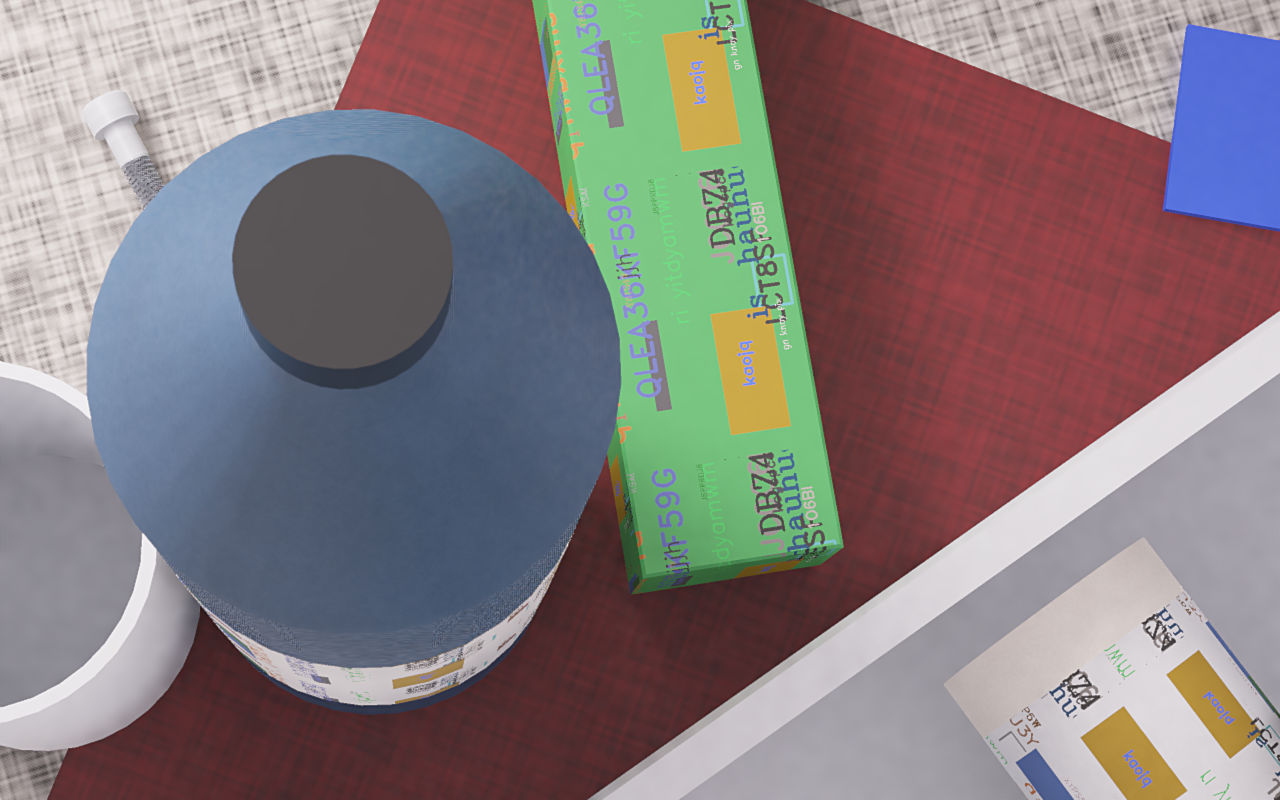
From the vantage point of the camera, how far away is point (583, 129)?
65.3 centimetres

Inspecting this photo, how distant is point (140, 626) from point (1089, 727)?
0.204 meters

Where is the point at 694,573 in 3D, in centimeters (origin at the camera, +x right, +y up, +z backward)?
(1.3, -4.2, -64.6)

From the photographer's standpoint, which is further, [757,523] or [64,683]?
[757,523]

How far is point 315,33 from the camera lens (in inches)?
27.30

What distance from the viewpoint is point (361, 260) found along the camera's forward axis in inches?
14.45

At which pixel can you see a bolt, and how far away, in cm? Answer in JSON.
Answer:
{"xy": [124, 141], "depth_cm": 67.4}

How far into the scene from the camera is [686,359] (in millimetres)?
645

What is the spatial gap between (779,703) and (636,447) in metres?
0.106

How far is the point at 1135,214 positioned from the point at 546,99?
0.157 metres

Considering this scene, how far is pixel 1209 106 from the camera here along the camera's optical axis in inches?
27.82

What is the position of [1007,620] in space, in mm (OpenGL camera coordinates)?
(93, -56, -679)

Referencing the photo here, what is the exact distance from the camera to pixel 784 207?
69.5cm

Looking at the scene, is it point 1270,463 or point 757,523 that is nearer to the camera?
point 757,523

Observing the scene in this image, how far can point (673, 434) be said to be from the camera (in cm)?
64.2

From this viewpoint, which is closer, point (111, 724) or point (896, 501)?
point (111, 724)

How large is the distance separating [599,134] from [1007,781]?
0.190 m

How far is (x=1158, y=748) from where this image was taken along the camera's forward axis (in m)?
0.578
